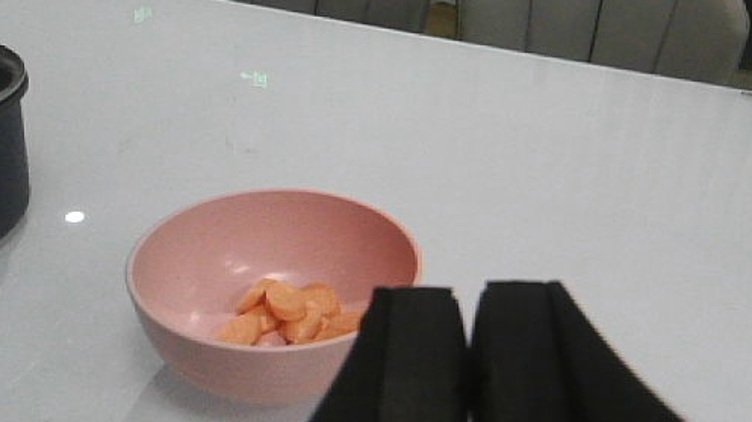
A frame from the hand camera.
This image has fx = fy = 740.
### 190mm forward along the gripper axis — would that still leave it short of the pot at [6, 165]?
yes

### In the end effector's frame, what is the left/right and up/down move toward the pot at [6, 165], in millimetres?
254mm to the left, 92mm down

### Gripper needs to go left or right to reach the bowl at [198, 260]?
left

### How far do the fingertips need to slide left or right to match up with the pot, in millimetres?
254mm to the left

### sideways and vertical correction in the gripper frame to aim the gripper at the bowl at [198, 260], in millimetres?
134mm to the left, 123mm down

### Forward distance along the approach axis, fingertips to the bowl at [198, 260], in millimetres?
approx. 238mm

